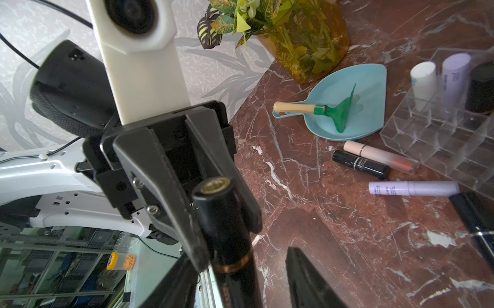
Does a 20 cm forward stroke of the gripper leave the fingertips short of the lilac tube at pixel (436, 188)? Nope
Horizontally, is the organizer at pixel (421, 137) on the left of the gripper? Nope
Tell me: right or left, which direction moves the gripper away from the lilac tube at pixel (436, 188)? left
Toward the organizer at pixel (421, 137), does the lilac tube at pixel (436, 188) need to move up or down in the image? up
